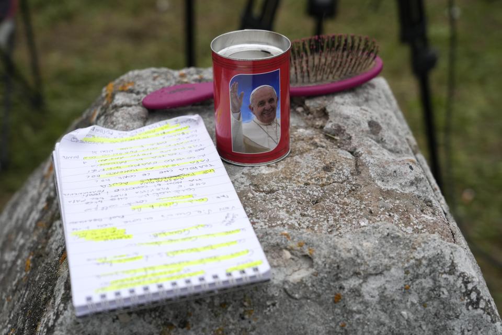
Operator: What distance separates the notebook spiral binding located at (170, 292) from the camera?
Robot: around 0.531 m
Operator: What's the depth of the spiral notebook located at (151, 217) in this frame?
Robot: around 0.588 m
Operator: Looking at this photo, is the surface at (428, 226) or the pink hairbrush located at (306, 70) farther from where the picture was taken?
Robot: the pink hairbrush located at (306, 70)
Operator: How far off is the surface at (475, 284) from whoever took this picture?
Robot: around 0.570 m
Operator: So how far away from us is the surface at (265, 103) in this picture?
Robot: around 0.641 m
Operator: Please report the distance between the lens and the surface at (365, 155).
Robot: around 0.672 m
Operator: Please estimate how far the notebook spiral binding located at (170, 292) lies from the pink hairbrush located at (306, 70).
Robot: around 0.324 m
